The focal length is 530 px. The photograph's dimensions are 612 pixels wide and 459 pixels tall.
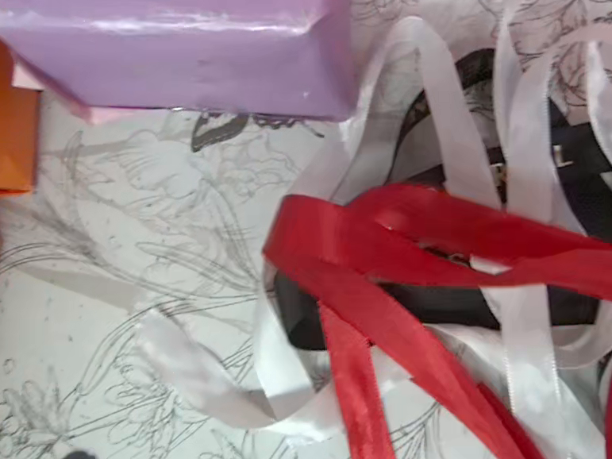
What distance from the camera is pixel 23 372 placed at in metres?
0.273

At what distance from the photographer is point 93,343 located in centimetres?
27.0

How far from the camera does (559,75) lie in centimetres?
25.1

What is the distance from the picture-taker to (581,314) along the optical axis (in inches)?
8.70

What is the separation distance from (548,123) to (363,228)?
9.7 cm

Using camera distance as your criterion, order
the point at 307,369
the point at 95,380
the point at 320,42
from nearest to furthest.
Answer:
the point at 320,42
the point at 307,369
the point at 95,380

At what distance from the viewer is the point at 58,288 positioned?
277 mm

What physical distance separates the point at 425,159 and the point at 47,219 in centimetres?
18.9

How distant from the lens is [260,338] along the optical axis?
0.251 m

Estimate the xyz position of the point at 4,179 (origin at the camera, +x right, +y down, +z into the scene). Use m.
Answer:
(-0.139, -0.023, 0.265)

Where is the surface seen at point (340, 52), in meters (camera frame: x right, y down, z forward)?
(0.015, -0.069, 0.217)

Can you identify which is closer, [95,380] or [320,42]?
[320,42]

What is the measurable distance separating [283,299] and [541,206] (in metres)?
0.122

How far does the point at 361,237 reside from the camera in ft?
0.751

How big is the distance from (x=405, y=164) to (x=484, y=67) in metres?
0.056

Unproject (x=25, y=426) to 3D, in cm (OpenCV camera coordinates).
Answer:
(-12.7, 8.2, 26.9)

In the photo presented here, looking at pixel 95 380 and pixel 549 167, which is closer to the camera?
pixel 549 167

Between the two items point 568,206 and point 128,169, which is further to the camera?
point 128,169

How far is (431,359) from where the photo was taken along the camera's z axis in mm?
230

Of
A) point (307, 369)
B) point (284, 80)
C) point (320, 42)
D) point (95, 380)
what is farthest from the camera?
point (95, 380)

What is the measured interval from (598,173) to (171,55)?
0.642 feet

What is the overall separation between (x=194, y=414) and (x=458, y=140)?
166 millimetres

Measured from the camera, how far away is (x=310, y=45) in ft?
0.655
